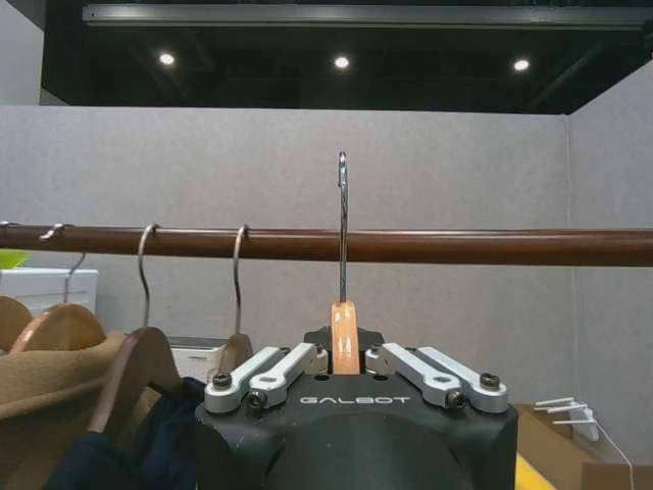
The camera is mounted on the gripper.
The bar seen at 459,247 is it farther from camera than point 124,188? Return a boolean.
false
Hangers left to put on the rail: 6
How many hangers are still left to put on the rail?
6 hangers
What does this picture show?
It shows a robot gripper holding a hanger with a metal hook near a clothes rail where other garments are hanging.
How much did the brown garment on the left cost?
The photo can't tell me that.
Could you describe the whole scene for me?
A black robotic gripper with silver linkages holds a wooden hanger upright in front of a brown clothes rail. To the left, other hangers with brown and dark blue garments hang from the rail. Behind it is a plain grey wall, with a dark ceiling section and three small lights above.
